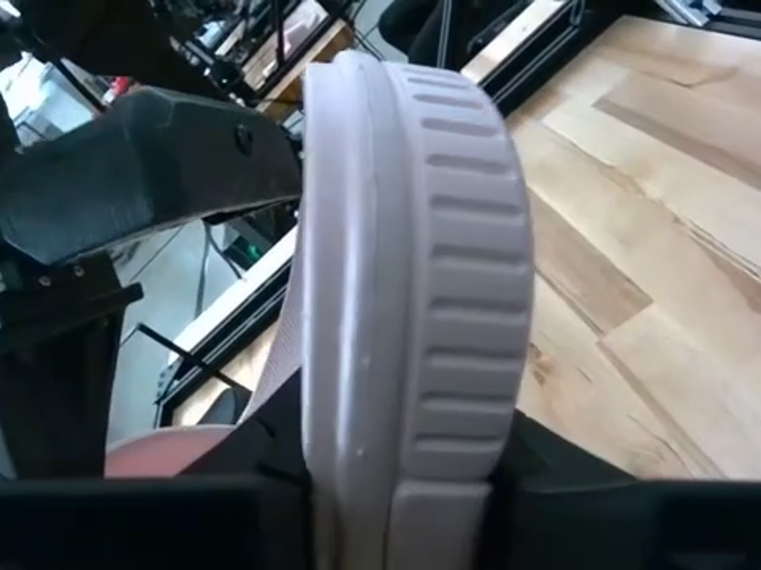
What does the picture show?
A close-up of a pale, ribbed object that looks like a shoe sole, in front of a gripper, with a wooden tabletop and a cluttered workspace behind it.
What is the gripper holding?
A pale, ribbed shoe-like item
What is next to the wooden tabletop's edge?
A black metal frame rail runs along the edge of the wooden tabletop.
